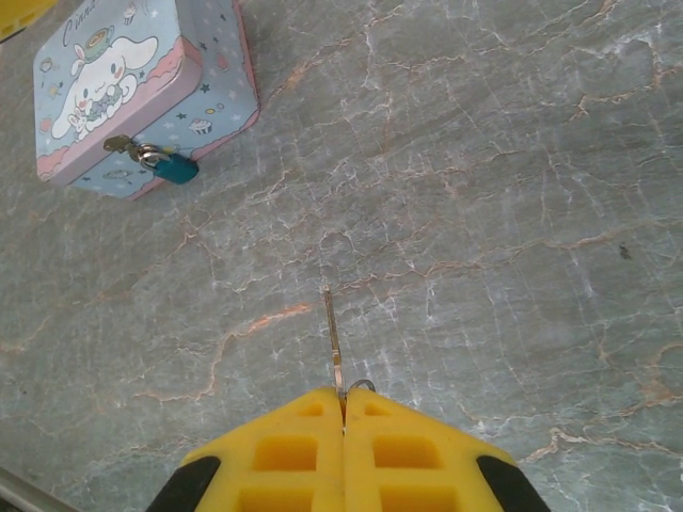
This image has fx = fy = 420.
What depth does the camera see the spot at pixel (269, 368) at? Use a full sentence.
The scene depth at the spot at pixel (269, 368) is 28.1 centimetres.

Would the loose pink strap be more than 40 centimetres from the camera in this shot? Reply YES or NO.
I can't tell, because I don't see any loose pink strap.

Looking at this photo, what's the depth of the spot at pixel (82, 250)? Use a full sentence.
The distance between the camera and the spot at pixel (82, 250) comes out to 41.7 centimetres.

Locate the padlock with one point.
(176, 166)

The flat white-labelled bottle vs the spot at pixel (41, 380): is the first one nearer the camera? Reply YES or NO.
This image doesn't seem to have a flat white-labelled bottle in it.

